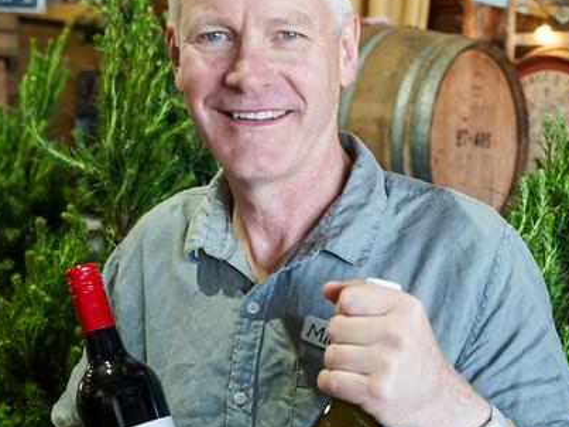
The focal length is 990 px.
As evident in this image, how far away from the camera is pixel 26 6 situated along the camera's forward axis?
4736 millimetres

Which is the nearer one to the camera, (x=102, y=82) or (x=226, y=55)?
(x=226, y=55)

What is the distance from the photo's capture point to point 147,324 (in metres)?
1.38

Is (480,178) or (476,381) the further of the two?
(480,178)

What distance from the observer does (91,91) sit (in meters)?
5.92

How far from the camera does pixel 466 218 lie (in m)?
1.21

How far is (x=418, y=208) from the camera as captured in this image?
4.14 ft

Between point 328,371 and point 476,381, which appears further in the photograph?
point 476,381

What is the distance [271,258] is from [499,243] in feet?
1.04

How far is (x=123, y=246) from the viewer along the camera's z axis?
1490 millimetres

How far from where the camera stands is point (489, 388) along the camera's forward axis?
113 cm

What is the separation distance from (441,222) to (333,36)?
0.91 feet

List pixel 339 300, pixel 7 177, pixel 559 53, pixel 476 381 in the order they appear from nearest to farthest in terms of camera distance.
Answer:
pixel 339 300 → pixel 476 381 → pixel 7 177 → pixel 559 53

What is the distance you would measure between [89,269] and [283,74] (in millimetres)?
347

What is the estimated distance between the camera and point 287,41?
1.23m

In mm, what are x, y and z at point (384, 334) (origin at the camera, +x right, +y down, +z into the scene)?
(95, 114, 929)

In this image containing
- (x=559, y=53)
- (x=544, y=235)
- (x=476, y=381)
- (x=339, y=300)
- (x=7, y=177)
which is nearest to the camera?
(x=339, y=300)

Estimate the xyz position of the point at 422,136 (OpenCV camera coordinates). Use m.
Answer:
(0.37, -0.20, 2.62)

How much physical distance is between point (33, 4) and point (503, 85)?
8.61ft

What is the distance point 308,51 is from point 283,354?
38cm

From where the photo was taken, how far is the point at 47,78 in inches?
98.9

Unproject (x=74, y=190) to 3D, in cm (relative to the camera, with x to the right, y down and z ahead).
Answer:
(-52, -6, 245)

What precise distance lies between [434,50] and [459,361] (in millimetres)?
1663
